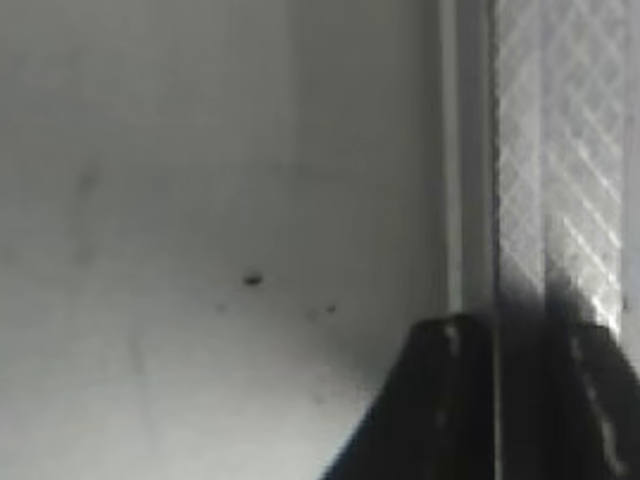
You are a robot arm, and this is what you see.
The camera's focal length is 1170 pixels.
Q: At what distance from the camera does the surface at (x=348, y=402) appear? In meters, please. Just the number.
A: 0.123
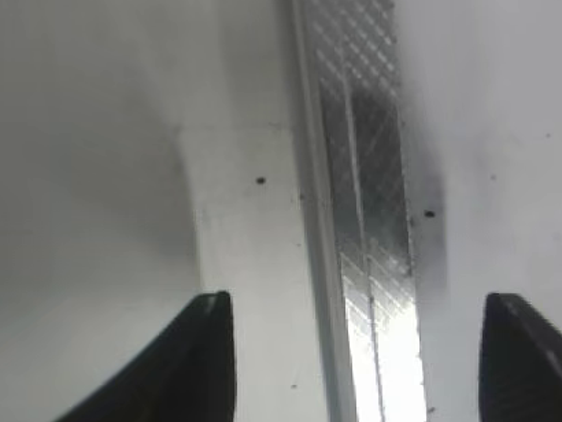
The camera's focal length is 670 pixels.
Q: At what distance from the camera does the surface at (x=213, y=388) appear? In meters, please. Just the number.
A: 0.106
